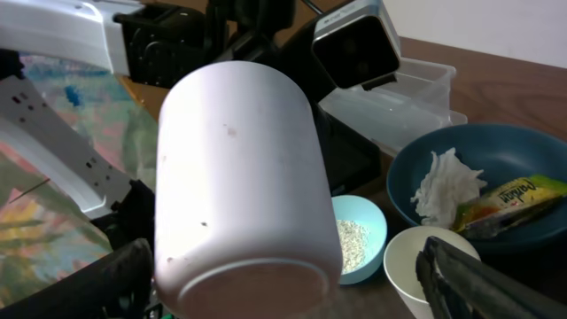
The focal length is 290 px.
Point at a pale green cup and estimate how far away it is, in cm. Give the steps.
Location: (372, 221)
Opposite edges: (358, 197), (366, 279)
Size in pixels = √((366 − 358)² + (279 − 197)²) = 82 px
Real size ≈ 10.1 cm
Distance from the camera = focal length × real size ÷ size in pixels = 290 × 10.1 ÷ 82 = 35.7 cm
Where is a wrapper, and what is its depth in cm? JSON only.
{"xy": [512, 197], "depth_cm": 32.7}
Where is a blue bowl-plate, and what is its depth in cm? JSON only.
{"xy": [479, 159], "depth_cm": 39.5}
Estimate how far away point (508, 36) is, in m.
0.54
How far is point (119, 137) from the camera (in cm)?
95.8
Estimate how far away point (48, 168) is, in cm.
35.3
